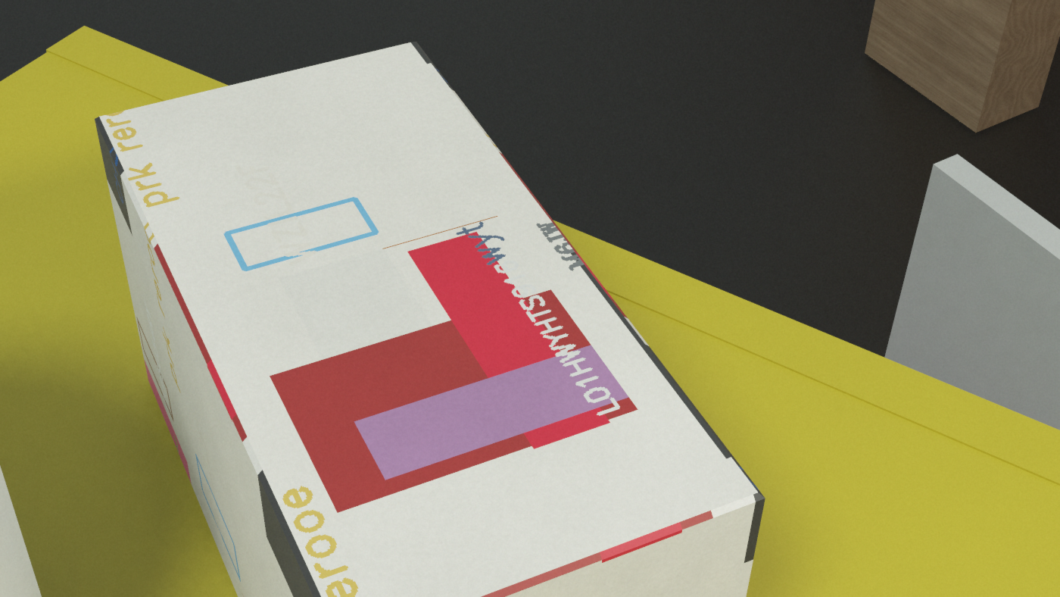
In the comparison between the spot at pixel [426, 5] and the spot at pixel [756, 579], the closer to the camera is the spot at pixel [756, 579].
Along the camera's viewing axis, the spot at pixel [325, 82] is 0.3 m out.
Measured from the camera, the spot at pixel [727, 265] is 2.3 m away.
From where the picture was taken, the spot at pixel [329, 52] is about 2.7 m away.
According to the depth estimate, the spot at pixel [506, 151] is 2.5 m from the camera.
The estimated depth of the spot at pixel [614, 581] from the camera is 0.2 m.
